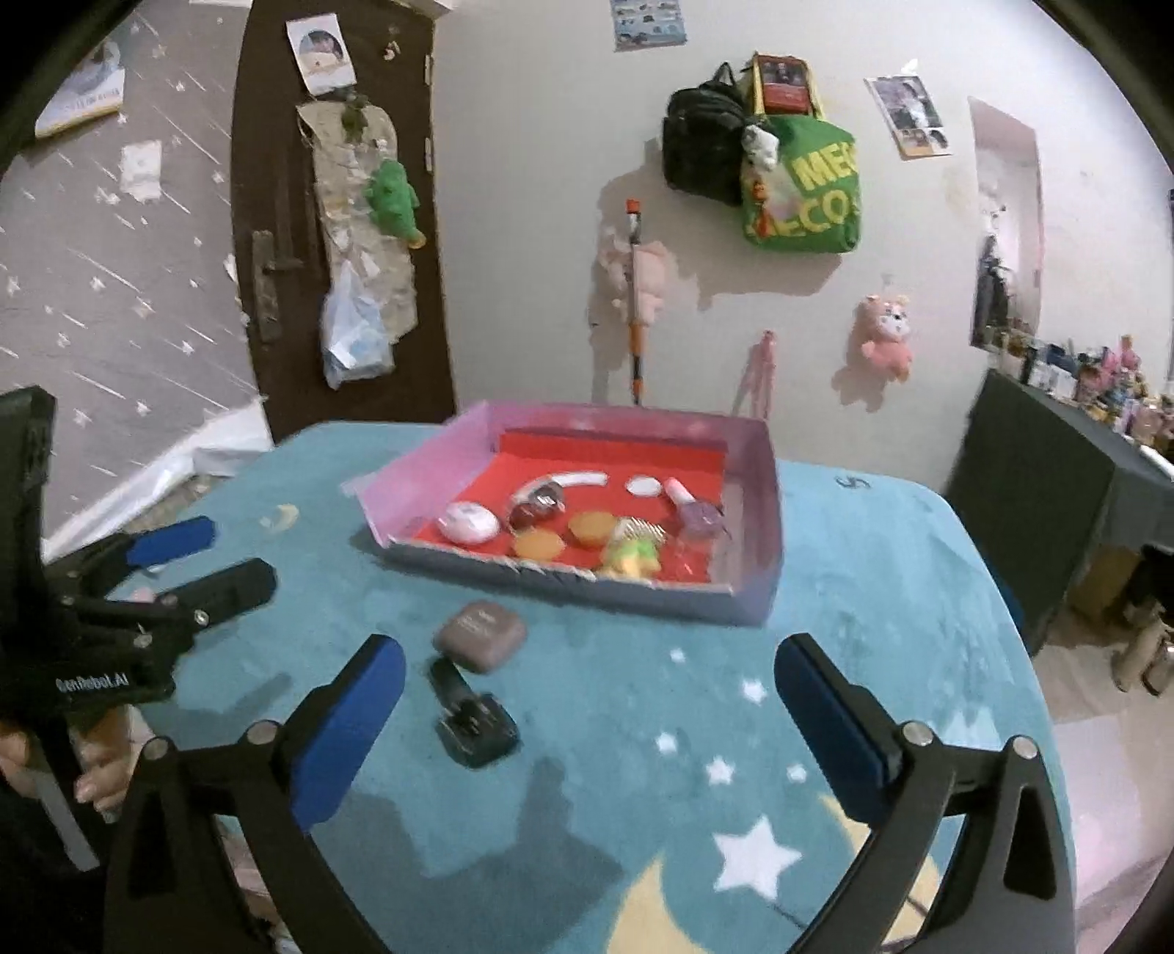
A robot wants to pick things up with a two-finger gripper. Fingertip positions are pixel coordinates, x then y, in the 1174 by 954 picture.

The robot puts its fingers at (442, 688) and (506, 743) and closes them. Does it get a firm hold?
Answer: No

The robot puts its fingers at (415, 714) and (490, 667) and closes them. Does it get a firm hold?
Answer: No

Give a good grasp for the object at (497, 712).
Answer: [[428, 732], [516, 696]]

